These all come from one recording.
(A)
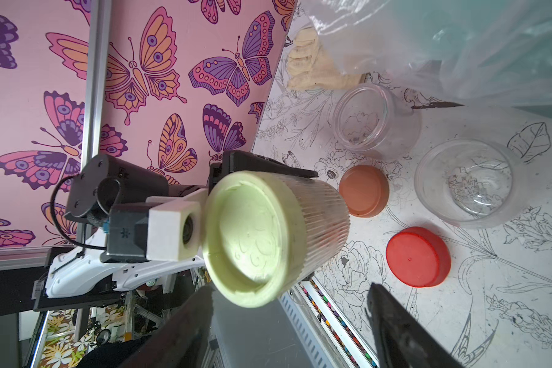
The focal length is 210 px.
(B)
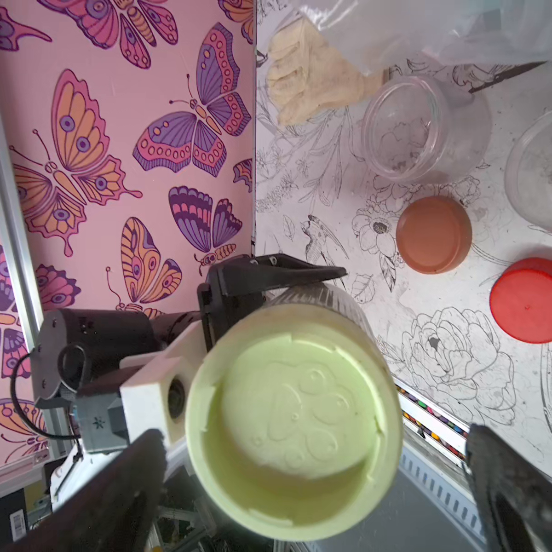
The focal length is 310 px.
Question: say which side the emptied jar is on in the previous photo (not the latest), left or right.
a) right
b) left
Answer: a

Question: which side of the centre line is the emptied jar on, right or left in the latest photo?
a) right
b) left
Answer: a

